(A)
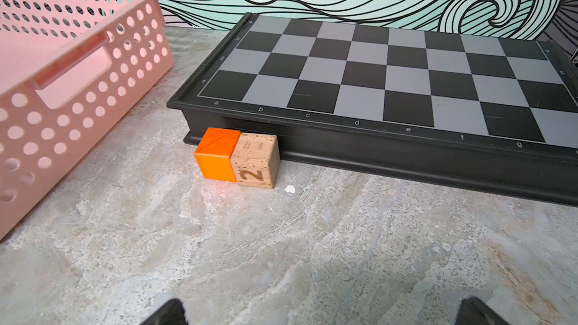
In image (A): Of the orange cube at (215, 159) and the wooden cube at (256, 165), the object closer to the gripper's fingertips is the wooden cube.
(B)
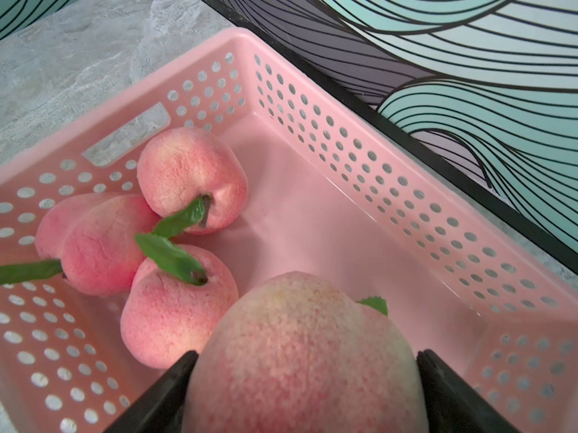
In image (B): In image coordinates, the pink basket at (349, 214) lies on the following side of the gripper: right.
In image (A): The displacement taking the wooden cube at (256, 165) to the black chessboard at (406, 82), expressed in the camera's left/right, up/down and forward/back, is 12.5 centimetres to the right, 6.7 centimetres up and 4.3 centimetres forward.
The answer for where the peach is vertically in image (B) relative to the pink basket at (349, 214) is down.
